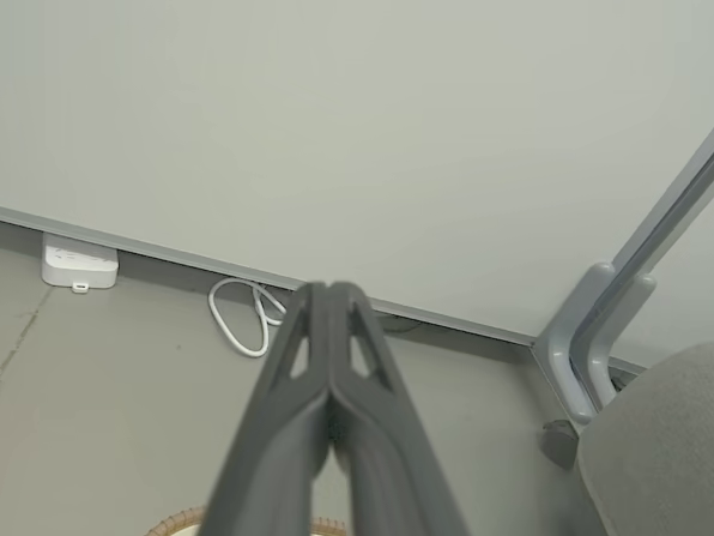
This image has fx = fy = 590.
[request] The surface at [80, 48] — depth? (Unit: metres) Round it.
[reply] 0.62 m from the camera.
[request] Is the pale partition at [297, 61] less than 0.4 m out from the lens?
[reply] Nope
[request] Distance from camera to the white power strip at [80, 266]: does it exceed 1.4 m?
[reply] Nope
[request] Does the gap between the lens and the surface at [248, 52] exceed 0.8 m?
[reply] Nope
[request] What's the length of the vector from the pale partition at [297, 61] to the surface at [248, 52]? (Unit: metres) Round it.
[reply] Roughly 0.05 m in a straight line.
[request] Compare the surface at [584, 253] with the surface at [88, 91]: which one is closer to the camera?
[reply] The nearer one is the surface at [88, 91].
[request] Pick the nearer of the surface at [563, 273] and the surface at [217, 441].
[reply] Closer: the surface at [217, 441]
